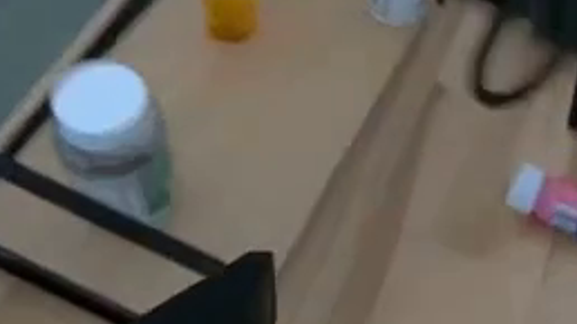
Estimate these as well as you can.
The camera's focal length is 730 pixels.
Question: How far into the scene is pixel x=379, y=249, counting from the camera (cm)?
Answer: About 54.9 cm.

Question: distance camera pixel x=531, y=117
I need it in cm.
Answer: About 61.9 cm.

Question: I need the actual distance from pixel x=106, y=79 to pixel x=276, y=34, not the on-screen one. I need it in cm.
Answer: About 20.4 cm.

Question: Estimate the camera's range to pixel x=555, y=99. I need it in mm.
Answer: About 631 mm.

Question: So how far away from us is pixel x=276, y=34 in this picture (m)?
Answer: About 0.596 m.

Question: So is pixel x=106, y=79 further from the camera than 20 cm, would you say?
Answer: Yes.

